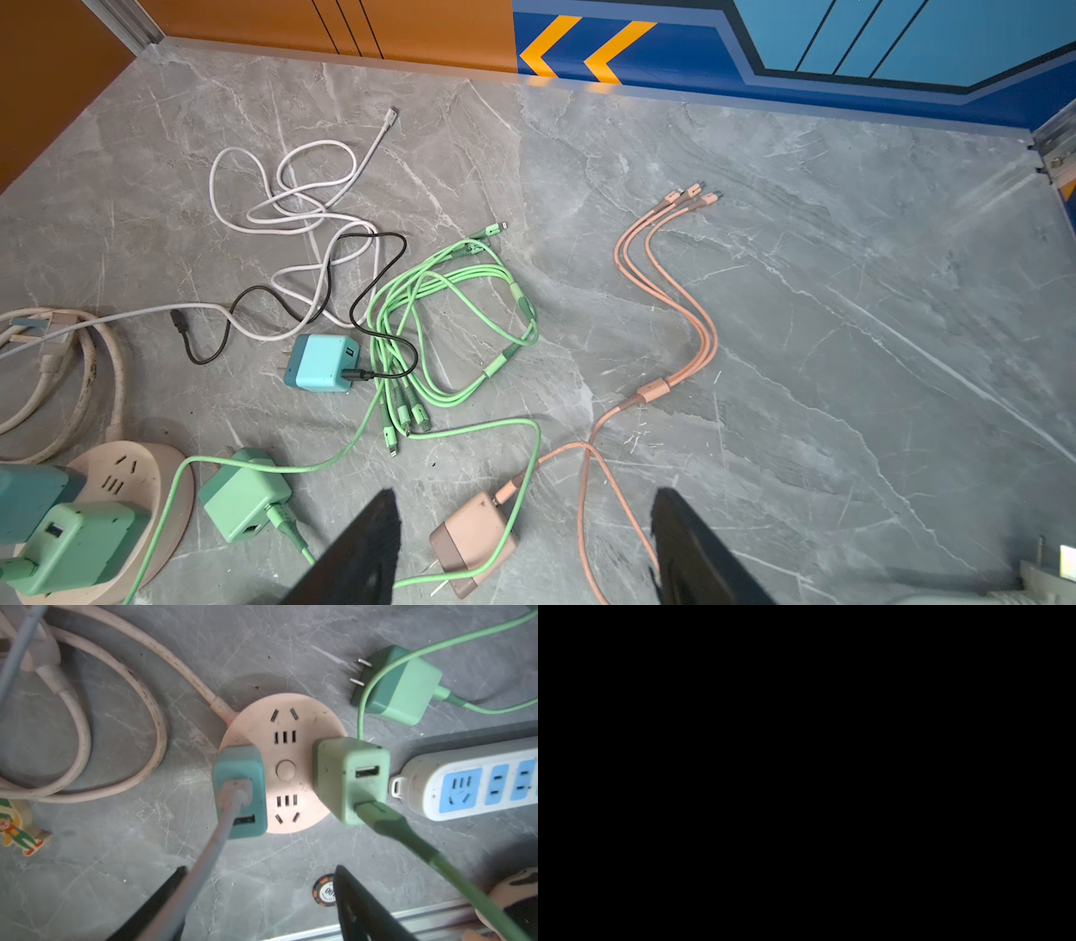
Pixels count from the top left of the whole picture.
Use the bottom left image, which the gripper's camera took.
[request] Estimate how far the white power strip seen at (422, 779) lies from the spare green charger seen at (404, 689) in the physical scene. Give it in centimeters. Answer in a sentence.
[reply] Measured in 3D, the distance from the spare green charger seen at (404, 689) to the white power strip seen at (422, 779) is 7.3 cm.
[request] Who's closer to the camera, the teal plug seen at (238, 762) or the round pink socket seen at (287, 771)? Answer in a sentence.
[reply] Comparing how far the teal plug seen at (238, 762) and the round pink socket seen at (287, 771) are from the camera, the nearer is the teal plug.
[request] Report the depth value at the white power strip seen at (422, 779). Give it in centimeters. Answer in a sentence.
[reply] The distance from the camera to the white power strip seen at (422, 779) is 15.7 cm.
